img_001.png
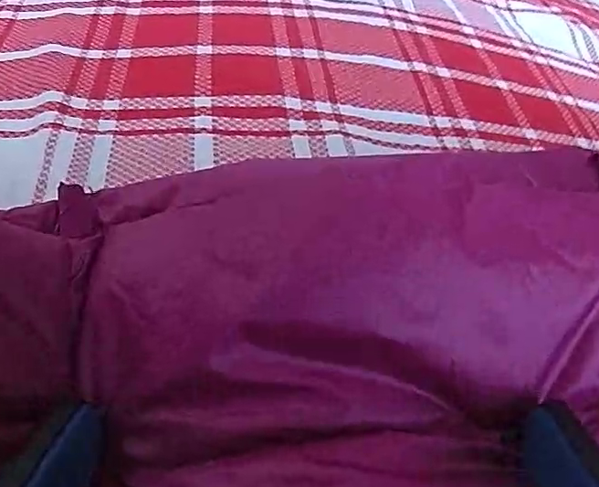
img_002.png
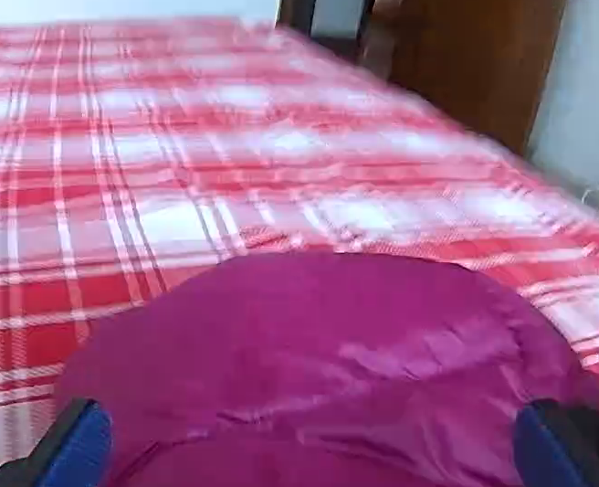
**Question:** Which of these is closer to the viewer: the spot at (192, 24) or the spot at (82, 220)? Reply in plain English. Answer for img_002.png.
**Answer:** Measured from the camera, the closer of the spot at (192, 24) and the spot at (82, 220) is the spot at (82, 220).

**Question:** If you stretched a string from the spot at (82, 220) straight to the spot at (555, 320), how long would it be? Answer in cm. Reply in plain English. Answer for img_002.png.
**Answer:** The straight-line distance between the spot at (82, 220) and the spot at (555, 320) is 37.7 cm.

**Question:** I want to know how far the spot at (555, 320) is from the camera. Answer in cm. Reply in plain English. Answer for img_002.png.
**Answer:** The camera is separated from the spot at (555, 320) by 39.3 cm.

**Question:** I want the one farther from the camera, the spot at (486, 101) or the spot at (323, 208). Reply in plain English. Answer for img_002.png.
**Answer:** Out of the spot at (486, 101) and the spot at (323, 208), the one further from the camera is the spot at (486, 101).

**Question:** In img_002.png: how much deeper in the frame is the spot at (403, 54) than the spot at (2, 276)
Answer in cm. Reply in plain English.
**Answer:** Measured from the camera, the spot at (403, 54) sits behind the spot at (2, 276) by 244.6 cm.

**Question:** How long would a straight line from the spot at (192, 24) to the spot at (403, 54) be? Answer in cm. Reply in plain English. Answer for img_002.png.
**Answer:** Between the spot at (192, 24) and the spot at (403, 54), the distance is 184.4 cm.

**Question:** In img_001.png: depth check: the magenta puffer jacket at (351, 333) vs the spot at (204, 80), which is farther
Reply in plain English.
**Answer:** Given the magenta puffer jacket at (351, 333) and the spot at (204, 80), the farther one from the lens is the spot at (204, 80).

